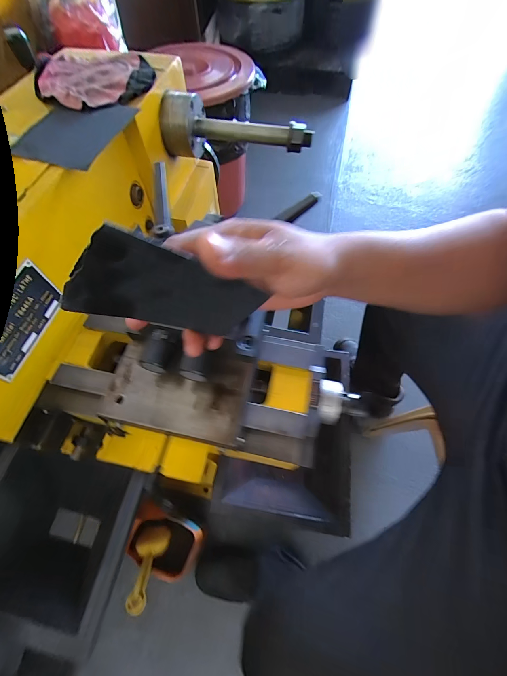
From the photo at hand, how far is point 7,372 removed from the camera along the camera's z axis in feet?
1.032

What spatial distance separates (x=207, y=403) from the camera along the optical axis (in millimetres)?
303

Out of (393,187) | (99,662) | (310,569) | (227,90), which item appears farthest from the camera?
(393,187)

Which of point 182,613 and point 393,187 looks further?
point 393,187

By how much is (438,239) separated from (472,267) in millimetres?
42

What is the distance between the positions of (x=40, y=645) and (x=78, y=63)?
0.898 m

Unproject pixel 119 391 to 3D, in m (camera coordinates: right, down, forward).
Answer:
(-0.146, 0.059, 0.312)

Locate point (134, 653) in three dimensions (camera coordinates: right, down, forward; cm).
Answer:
(-28.5, 75.5, 68.3)

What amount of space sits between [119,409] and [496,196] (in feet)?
6.668

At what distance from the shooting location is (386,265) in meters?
0.256

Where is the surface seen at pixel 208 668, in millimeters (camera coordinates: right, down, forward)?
(-109, 810, 697)

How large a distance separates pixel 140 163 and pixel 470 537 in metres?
0.681

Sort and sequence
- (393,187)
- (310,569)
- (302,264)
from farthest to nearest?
(393,187)
(310,569)
(302,264)

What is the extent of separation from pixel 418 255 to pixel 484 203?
174.7cm

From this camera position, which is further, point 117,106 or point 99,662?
point 99,662

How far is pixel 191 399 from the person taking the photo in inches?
12.03

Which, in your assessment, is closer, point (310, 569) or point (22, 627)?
point (310, 569)

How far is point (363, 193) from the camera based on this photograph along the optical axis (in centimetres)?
147.2

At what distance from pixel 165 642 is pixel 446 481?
812mm

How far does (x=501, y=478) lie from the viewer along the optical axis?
1.104 ft

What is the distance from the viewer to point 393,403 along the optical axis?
0.840 meters

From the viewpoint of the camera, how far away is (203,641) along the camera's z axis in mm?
722

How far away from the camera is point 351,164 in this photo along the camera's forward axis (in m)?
1.611
